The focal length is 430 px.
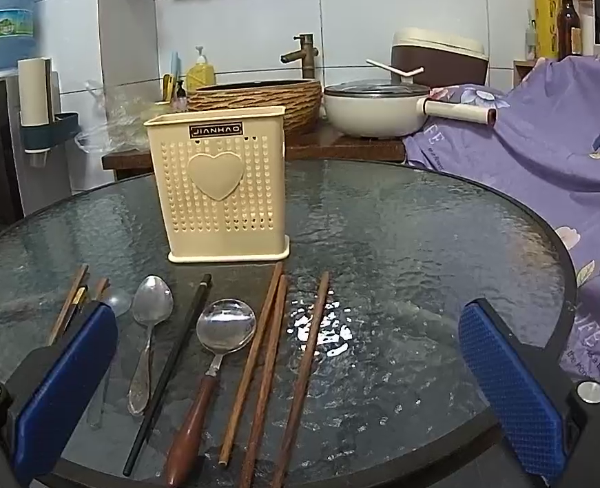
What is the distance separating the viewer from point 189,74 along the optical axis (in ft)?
4.332

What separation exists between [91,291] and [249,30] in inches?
47.38

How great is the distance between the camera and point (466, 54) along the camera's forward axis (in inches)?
42.59

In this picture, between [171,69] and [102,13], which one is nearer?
[102,13]

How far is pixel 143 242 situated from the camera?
51.7 centimetres

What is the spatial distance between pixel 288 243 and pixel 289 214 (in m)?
0.113

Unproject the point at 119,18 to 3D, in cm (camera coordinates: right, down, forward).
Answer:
(-54.8, -66.2, 106.5)

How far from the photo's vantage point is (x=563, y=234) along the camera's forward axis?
2.321 feet

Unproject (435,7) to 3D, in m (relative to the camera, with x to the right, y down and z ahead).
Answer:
(0.476, -0.789, 1.233)

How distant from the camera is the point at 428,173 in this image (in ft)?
2.458

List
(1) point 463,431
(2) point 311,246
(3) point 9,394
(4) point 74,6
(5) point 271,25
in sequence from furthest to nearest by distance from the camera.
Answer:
(5) point 271,25 > (4) point 74,6 > (2) point 311,246 > (1) point 463,431 > (3) point 9,394

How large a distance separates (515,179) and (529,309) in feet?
1.927

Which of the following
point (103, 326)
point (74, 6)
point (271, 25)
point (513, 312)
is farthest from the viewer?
point (271, 25)

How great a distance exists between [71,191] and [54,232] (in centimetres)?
72.6

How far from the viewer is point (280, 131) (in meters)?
0.405

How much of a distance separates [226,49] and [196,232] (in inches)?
44.18

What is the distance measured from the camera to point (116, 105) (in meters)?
1.067

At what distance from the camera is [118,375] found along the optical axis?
287 millimetres

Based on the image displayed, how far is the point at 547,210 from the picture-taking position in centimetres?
75.3

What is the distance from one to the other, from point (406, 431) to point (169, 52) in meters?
1.478

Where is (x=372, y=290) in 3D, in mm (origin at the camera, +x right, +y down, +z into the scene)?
(68, 44, 395)

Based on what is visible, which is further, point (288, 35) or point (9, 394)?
point (288, 35)

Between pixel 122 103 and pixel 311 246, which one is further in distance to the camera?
pixel 122 103
